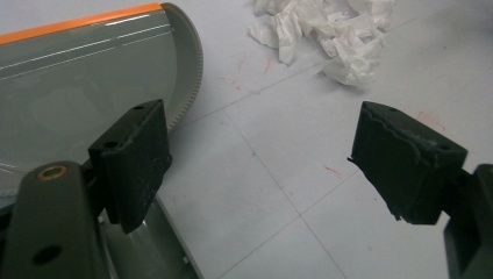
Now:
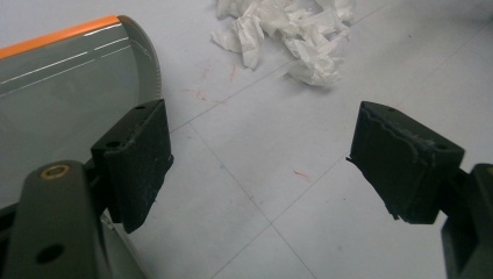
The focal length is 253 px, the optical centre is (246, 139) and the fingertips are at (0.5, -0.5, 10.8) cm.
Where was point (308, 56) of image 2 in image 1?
[346, 54]
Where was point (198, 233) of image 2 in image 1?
[227, 216]
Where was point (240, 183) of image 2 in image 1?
[270, 172]
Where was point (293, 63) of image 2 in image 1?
[328, 62]
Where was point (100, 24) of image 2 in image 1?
[138, 11]
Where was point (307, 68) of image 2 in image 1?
[343, 66]
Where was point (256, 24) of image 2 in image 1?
[294, 21]
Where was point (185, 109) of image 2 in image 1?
[220, 96]
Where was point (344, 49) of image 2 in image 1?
[379, 53]
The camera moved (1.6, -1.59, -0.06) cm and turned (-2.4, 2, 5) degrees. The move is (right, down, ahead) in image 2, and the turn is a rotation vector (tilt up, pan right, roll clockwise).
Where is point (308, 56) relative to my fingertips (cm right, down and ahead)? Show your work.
Match in image 1: (346, 54)
Lens distortion: small
Corrected for the turn = (346, 54) rotated by (2.4, -2, -5) degrees = (329, 35)
Disparity in x = 329 - 308 = 21 px
Pixels from centre = 329 - 246 = 83 px
Depth = (focal length * move right - pixels from centre * move ahead) / disparity = (253 * 1.6 - 83 * (-0.06)) / 21 = (404.8 - (-4.98)) / 21 = 409.78 / 21 = 19.5 cm
Right of the camera = (x - centre x) * depth / focal length = (308 - 246) * 19.5 / 253 = 4.8 cm
Down from the camera = (y - centre y) * depth / focal length = (56 - 139) * 19.5 / 253 = -6.4 cm
Offset = (right, down, depth) - fingertips = (4.8, -6.4, 19.5) - (0.5, -0.5, 10.8) = (4.3, -5.9, 8.7) cm
Between the fingers? no
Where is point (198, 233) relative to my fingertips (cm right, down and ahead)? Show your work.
Match in image 1: (227, 216)
Lens distortion: small
Corrected for the turn = (227, 216) rotated by (2.4, -2, -5) degrees = (225, 206)
Disparity in x = 225 - 198 = 27 px
Pixels from centre = 225 - 246 = -21 px
Depth = (focal length * move right - pixels from centre * move ahead) / disparity = (253 * 1.6 - (-21) * (-0.06)) / 27 = (404.8 - 1.26) / 27 = 403.54 / 27 = 14.9 cm
Right of the camera = (x - centre x) * depth / focal length = (198 - 246) * 14.9 / 253 = -2.8 cm
Down from the camera = (y - centre y) * depth / focal length = (233 - 139) * 14.9 / 253 = 5.5 cm
Offset = (right, down, depth) - fingertips = (-2.8, 5.5, 14.9) - (0.5, -0.5, 10.8) = (-3.3, 6.0, 4.1) cm
Between the fingers? no
